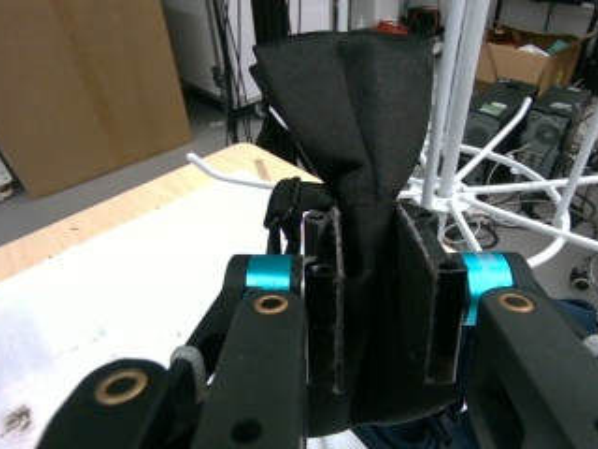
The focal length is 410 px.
Find the depth of pixel <402, 66>.
Its depth is about 11.1 cm.

In this picture, how far from the camera is pixel <64, 42>?
About 157.8 cm.

How far is pixel <367, 148> from me, looking through this camera?
Somewhere near 11.3 cm.

I need the actual distance from pixel <402, 66> to pixel <496, 304>, not the on-screen one.
7.2 cm

